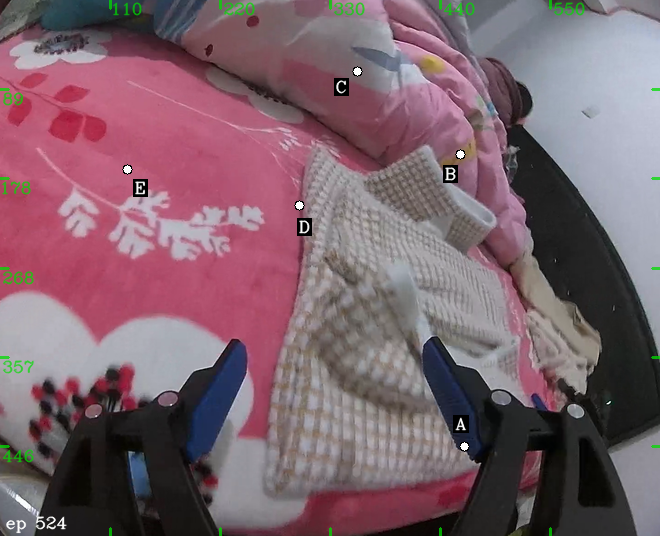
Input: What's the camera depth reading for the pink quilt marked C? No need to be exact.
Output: About 368 millimeters.
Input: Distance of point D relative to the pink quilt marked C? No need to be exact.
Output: About 258 millimeters.
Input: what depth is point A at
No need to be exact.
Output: About 68 millimeters.
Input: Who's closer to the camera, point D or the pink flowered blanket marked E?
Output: The pink flowered blanket marked E.
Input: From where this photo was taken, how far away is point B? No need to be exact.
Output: About 510 millimeters.
